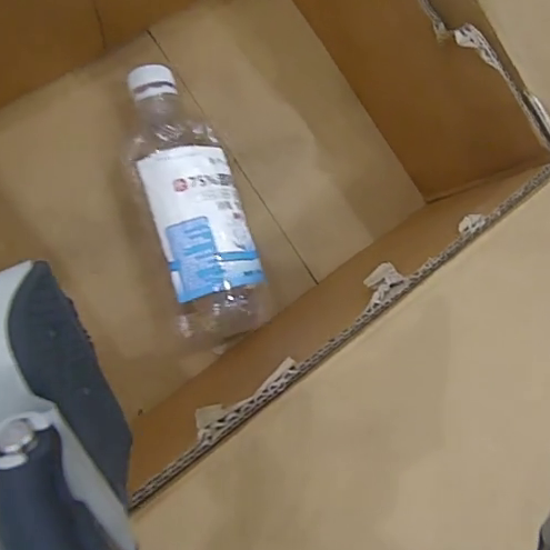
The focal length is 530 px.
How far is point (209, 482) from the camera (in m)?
0.222
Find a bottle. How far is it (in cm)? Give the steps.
Position in the image: (179, 159)
Opposite edges: (153, 65), (231, 338)
Span in pixels = √((231 - 153)² + (338 - 65)²) = 284 px
True span ≈ 18.7 cm
Depth = focal length × true span / span in pixels = 530 × 18.7 / 284 = 34.9 cm
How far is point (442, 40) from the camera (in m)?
0.305
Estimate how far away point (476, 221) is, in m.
0.278
